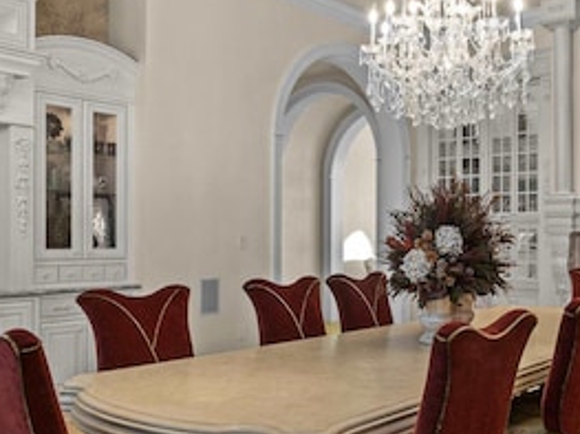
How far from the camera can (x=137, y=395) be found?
2.15 m

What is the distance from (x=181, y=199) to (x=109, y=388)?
321cm

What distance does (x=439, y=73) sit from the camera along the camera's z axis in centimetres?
402

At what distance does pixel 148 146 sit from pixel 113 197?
447 mm

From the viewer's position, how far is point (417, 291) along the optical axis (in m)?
2.89

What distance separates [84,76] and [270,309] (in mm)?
2262

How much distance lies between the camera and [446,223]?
9.38 ft

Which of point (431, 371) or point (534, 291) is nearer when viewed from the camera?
point (431, 371)

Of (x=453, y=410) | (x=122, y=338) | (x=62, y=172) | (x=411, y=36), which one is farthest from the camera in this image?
(x=62, y=172)

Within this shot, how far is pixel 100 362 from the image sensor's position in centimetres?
300

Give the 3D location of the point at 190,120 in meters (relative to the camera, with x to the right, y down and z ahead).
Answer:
(-0.70, -0.71, 5.47)

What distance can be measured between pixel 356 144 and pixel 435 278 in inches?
303

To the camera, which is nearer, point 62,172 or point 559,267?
point 62,172

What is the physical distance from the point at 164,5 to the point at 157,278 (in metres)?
1.95

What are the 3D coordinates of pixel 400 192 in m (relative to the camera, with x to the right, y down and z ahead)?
(1.18, -0.25, 7.49)

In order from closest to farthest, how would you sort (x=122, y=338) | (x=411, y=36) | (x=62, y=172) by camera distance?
(x=122, y=338) < (x=411, y=36) < (x=62, y=172)

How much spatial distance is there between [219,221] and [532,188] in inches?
122

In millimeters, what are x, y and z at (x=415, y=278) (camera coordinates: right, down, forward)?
(512, 250, 2834)

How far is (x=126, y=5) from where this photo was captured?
5.36 meters

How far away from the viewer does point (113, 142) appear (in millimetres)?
5065

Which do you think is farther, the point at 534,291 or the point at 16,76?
the point at 534,291

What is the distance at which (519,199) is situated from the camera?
6.79 m

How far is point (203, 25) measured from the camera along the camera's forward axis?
220 inches
